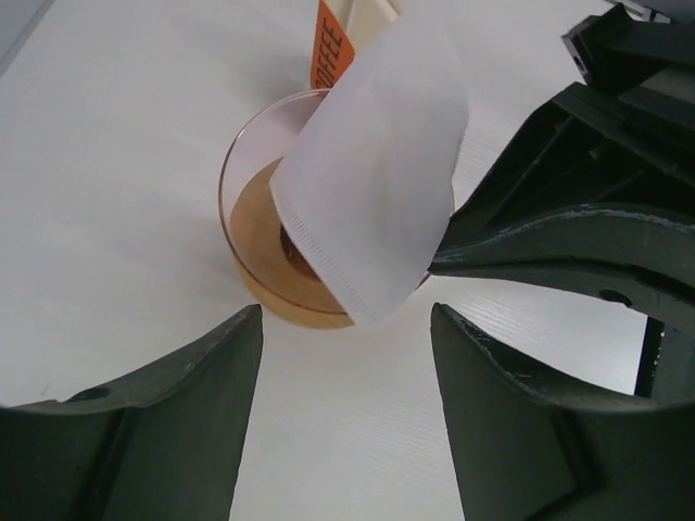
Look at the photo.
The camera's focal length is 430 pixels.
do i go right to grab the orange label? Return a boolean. false
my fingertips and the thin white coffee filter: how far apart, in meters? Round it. The thin white coffee filter is 0.05 metres away.
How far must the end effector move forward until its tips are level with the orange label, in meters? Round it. Approximately 0.29 metres.
